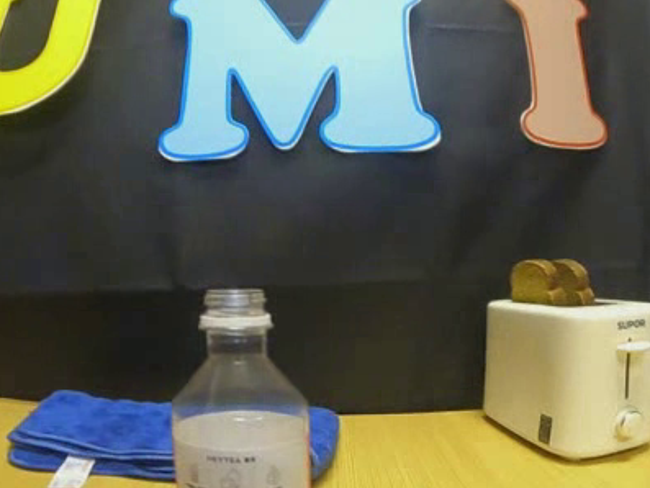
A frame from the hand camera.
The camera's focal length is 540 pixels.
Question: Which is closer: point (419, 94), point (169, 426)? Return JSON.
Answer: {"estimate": "point (169, 426)"}

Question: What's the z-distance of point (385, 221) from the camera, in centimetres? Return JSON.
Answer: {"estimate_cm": 62.9}

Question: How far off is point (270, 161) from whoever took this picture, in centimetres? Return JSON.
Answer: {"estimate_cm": 63.3}

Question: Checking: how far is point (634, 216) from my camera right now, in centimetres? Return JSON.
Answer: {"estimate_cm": 62.7}

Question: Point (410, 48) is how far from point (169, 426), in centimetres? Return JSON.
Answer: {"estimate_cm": 58.8}

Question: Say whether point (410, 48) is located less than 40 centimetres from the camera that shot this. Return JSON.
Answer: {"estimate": false}

